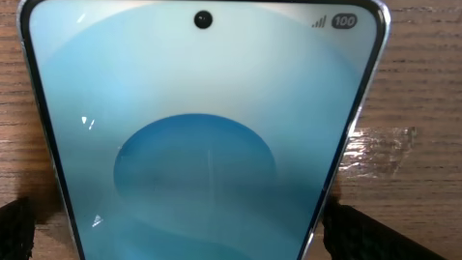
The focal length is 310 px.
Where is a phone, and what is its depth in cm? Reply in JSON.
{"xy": [200, 83], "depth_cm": 6.7}
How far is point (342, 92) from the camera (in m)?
0.07
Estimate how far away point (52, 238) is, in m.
0.11
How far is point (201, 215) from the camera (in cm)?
8.7
